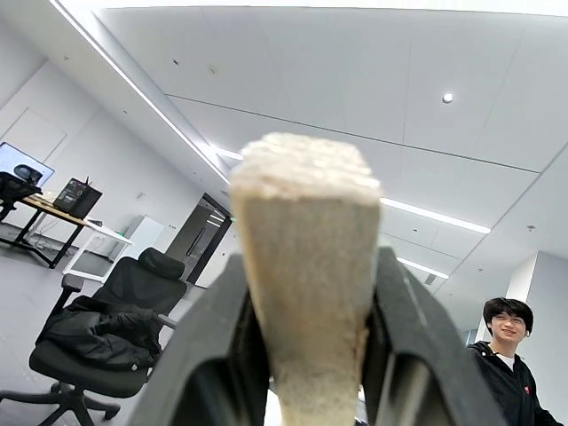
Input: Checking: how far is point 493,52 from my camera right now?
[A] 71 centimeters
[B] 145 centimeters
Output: [B]
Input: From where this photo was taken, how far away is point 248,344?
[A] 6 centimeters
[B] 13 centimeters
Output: [A]
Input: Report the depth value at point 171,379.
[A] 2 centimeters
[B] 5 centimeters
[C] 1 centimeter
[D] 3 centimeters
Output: [B]
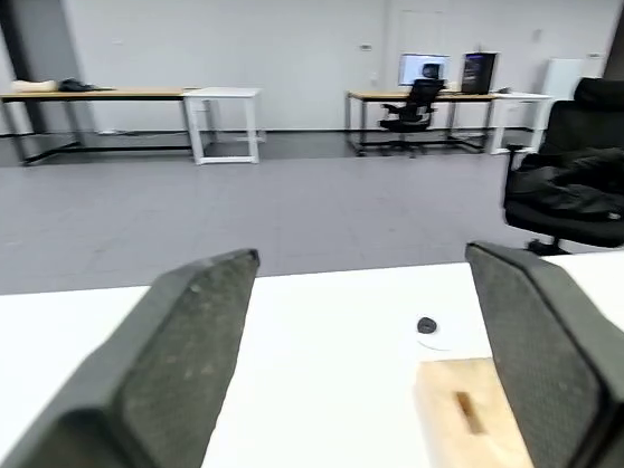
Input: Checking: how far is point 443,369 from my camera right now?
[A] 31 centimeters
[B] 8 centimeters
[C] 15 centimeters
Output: [A]
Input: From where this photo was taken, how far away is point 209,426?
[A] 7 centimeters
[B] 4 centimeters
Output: [A]
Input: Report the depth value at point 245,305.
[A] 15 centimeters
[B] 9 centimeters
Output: [B]
